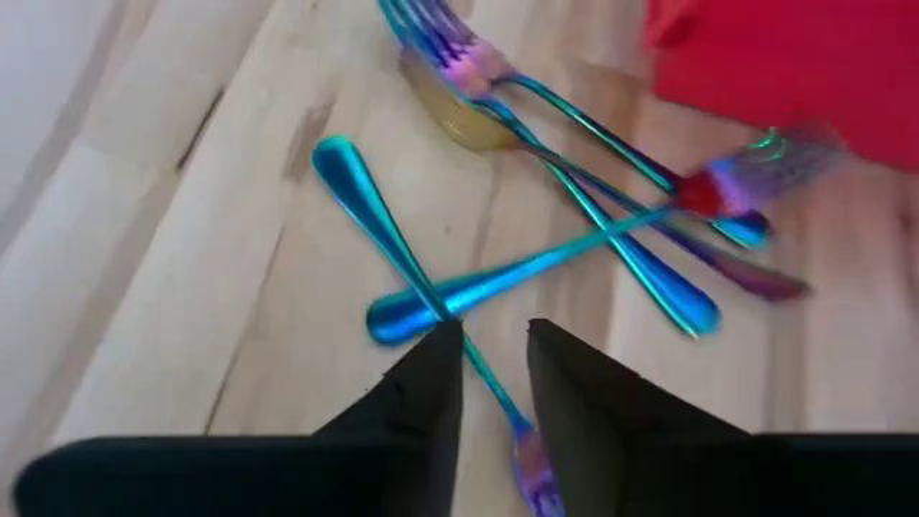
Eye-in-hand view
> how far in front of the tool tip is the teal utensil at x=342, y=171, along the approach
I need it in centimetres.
9.0
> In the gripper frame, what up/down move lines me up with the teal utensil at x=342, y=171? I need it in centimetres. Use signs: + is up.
2.4
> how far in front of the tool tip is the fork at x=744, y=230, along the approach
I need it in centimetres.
9.8
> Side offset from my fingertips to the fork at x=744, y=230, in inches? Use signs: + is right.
4.5
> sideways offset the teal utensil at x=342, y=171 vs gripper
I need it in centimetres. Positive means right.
-5.7
